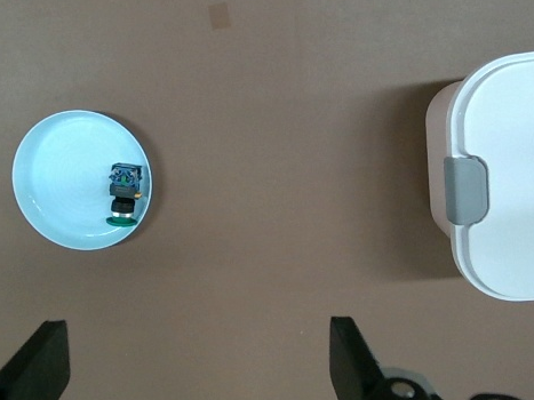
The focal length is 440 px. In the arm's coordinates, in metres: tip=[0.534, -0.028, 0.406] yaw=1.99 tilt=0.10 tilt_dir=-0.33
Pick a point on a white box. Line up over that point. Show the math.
White box: at (525, 177)
Spot straight below the gripper: (243, 156)
Error right in the image ≈ 0.267 m
Error up in the image ≈ -0.001 m
Image right, in the arm's axes = (cos(yaw), sin(yaw)) = (cos(1.99), sin(1.99)) = (-0.407, 0.913)
Image up, in the arm's axes = (-sin(yaw), cos(yaw)) = (-0.913, -0.407)
Move = error right * image right + error up * image up = 0.267 * (-0.407, 0.913) + (-0.001) * (-0.913, -0.407) = (-0.108, 0.244) m
New position = tip + move = (0.534, -0.028) + (-0.108, 0.244) = (0.426, 0.216) m
Length of the move = sqrt((-0.108)^2 + 0.244^2) = 0.267 m
Lined up before the move (within 0.02 m)? 0.267 >= 0.02, so no
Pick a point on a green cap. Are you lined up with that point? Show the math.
Green cap: at (125, 193)
Spot straight below the gripper: (243, 156)
Error right in the image ≈ -0.149 m
Error up in the image ≈ -0.041 m
Image right, in the arm's axes = (cos(yaw), sin(yaw)) = (cos(1.99), sin(1.99)) = (-0.407, 0.913)
Image up, in the arm's axes = (-sin(yaw), cos(yaw)) = (-0.913, -0.407)
Move = error right * image right + error up * image up = -0.149 * (-0.407, 0.913) + (-0.041) * (-0.913, -0.407) = (0.098, -0.119) m
New position = tip + move = (0.534, -0.028) + (0.098, -0.119) = (0.632, -0.147) m
Length of the move = sqrt(0.098^2 + (-0.119)^2) = 0.154 m
Lined up (within 0.02 m)? 0.154 >= 0.02, so no
